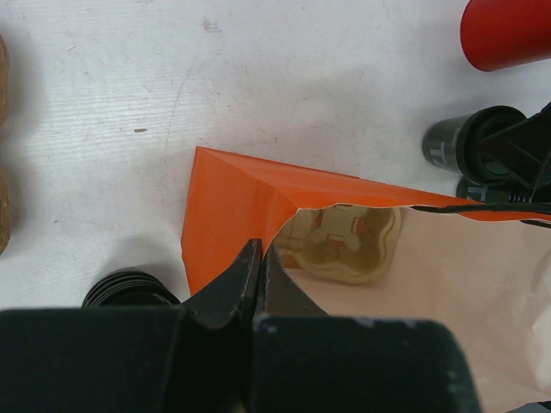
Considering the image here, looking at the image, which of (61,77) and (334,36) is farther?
(334,36)

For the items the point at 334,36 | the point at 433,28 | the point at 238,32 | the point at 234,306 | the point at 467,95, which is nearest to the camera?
the point at 234,306

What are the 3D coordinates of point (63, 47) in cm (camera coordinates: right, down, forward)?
(-19.5, -15.1, 31.0)

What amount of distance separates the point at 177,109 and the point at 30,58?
0.440 feet

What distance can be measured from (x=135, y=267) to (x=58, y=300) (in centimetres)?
8.3

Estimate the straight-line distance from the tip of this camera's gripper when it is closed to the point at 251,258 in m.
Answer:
0.032

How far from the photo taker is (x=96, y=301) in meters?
0.304

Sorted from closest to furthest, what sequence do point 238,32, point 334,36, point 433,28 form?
point 238,32 → point 334,36 → point 433,28

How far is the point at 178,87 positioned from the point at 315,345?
1.186ft

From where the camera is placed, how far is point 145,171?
35.4 cm

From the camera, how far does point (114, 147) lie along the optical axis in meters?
0.340

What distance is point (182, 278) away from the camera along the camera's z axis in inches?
15.34

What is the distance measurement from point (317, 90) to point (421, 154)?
0.176 metres

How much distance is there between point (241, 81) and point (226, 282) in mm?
317

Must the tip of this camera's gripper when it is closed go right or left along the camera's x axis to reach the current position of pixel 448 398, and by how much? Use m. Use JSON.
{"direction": "right", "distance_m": 0.020}

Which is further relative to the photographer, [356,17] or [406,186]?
[406,186]

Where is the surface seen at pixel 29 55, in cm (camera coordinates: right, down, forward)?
(-22.1, -14.0, 30.3)

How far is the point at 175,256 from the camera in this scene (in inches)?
15.03

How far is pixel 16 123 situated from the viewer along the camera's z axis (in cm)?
31.0

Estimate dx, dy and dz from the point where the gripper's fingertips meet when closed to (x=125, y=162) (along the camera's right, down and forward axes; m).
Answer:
(-0.148, -0.067, 0.197)

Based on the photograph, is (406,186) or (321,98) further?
(406,186)

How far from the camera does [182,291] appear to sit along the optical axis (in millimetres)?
392

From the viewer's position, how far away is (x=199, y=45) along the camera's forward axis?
1.137 feet

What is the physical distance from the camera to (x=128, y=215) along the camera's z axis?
0.357 metres

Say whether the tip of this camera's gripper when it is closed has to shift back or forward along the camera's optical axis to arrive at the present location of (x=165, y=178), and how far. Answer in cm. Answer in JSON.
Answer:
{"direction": "forward", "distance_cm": 21.3}

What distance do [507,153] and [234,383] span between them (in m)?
0.363

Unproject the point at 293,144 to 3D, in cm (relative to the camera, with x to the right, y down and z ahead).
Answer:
(2.3, -7.8, 40.0)
